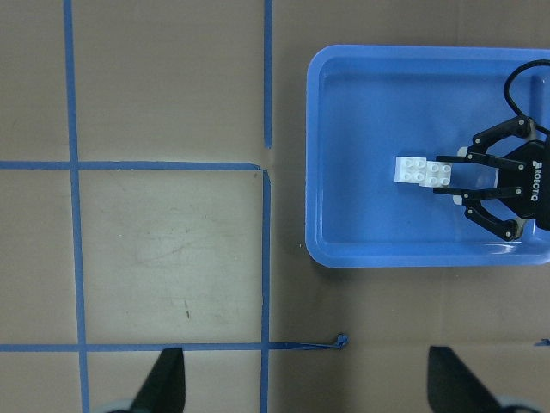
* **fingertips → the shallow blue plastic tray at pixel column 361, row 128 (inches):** 15.4
